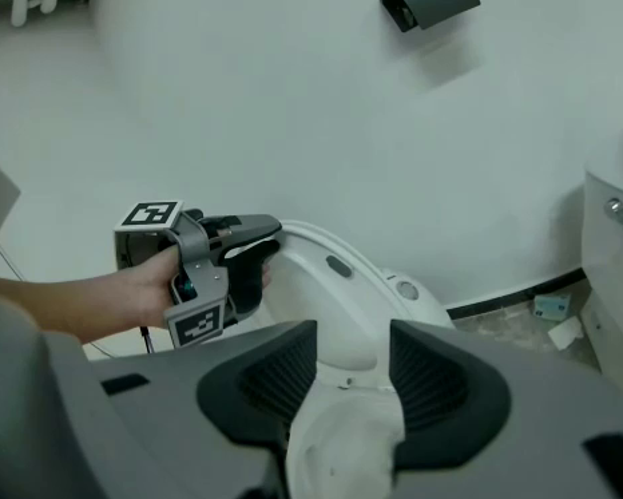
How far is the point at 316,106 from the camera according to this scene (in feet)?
1.403

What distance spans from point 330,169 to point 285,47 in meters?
0.340

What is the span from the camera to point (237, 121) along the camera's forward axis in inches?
21.12

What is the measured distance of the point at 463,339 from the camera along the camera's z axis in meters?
0.060

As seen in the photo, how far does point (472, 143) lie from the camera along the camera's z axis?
33.1 centimetres

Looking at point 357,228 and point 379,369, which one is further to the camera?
point 357,228

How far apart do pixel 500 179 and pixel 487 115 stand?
0.170m

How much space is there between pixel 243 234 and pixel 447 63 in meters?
0.504

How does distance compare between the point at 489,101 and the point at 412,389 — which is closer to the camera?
the point at 412,389

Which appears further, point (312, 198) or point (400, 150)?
point (312, 198)

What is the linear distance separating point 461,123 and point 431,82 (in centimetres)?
11.8

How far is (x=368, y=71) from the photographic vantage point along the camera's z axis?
1.082 feet

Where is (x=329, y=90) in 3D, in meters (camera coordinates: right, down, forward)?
(0.029, -0.374, 0.390)

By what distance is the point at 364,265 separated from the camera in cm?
26.0

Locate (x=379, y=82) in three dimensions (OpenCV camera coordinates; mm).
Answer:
(136, -368, 336)

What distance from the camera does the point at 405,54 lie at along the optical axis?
274 millimetres

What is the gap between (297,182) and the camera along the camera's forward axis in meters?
0.598
